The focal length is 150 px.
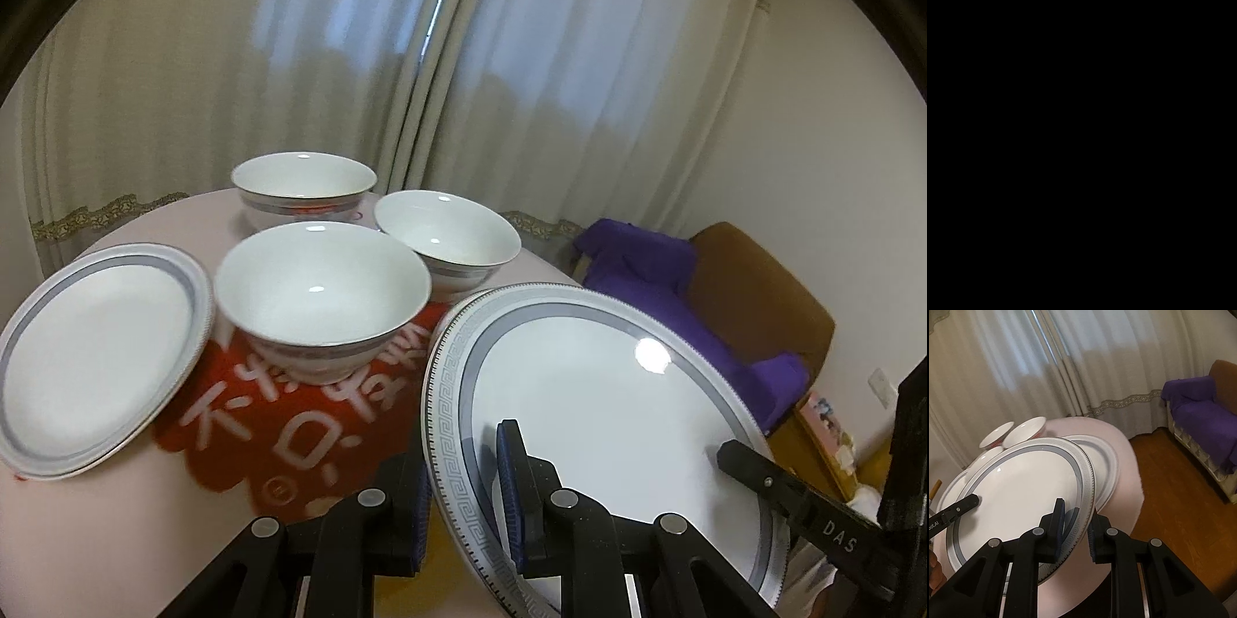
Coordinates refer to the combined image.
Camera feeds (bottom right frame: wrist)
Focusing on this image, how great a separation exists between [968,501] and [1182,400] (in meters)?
1.238

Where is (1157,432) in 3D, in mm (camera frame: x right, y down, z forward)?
(723, -309, 1263)

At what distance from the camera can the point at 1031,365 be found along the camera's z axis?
792 mm

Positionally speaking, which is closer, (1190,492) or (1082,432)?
(1082,432)

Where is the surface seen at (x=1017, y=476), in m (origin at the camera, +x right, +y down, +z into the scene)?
(-0.083, 0.016, 0.170)

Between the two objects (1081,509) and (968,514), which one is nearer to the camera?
(1081,509)

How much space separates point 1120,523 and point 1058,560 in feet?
0.288

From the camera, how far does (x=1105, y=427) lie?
302 mm

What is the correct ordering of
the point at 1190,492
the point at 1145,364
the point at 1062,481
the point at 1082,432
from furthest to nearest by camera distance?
the point at 1145,364
the point at 1190,492
the point at 1082,432
the point at 1062,481

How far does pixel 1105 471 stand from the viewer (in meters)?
0.180

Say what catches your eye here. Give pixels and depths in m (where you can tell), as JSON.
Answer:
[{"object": "grey band", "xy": [1078, 480]}, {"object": "purple cover", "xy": [1207, 417]}, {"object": "wooden floor", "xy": [1183, 511], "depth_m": 0.672}]

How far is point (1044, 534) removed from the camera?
0.071 meters

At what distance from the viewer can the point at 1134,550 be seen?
6.5 centimetres

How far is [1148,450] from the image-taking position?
1.125 m

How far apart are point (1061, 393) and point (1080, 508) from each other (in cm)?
99.8

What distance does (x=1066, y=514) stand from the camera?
0.366 ft

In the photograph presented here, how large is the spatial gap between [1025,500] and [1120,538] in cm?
11.3

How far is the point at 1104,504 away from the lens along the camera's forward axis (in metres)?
0.149
